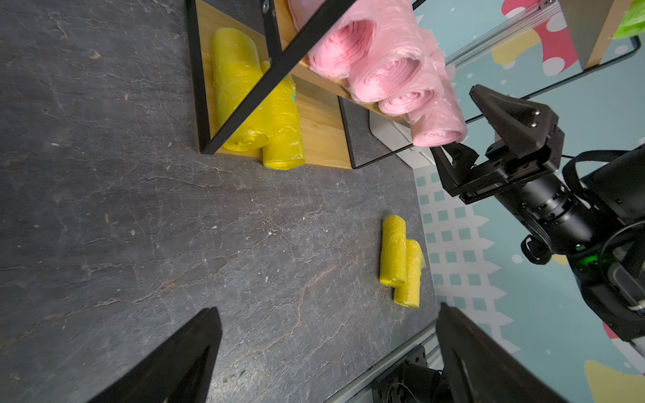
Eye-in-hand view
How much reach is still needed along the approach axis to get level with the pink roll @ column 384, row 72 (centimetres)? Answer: 14 centimetres
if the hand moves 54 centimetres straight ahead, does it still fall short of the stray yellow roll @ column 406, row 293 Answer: no
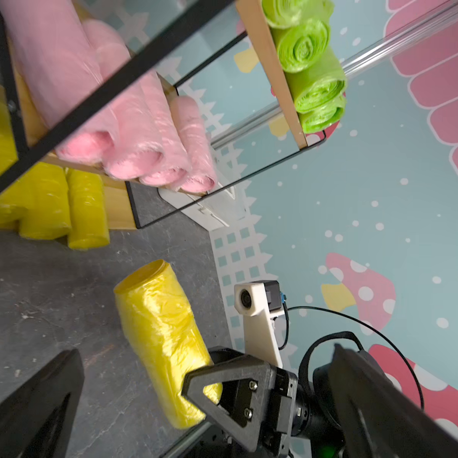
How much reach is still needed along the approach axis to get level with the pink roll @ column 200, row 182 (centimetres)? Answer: 28 centimetres
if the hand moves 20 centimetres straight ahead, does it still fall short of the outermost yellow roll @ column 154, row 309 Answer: no
